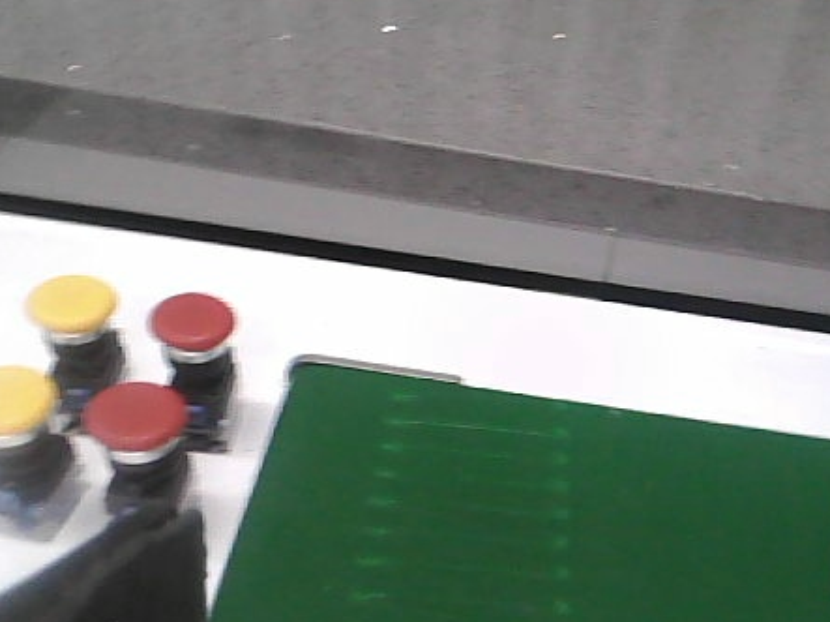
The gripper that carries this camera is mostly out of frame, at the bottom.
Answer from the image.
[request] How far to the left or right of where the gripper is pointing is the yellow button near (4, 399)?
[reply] Close to 20.6 centimeters to the left.
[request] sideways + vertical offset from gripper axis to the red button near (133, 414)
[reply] You'd move 15.6 centimeters to the left and 8.5 centimeters down.
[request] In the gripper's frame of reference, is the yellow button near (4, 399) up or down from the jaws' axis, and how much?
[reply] It's 7.8 centimeters down.
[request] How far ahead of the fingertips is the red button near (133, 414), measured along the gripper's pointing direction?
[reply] I'd say 25.2 centimeters.
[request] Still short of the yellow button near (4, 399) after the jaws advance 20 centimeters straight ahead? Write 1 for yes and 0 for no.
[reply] 1
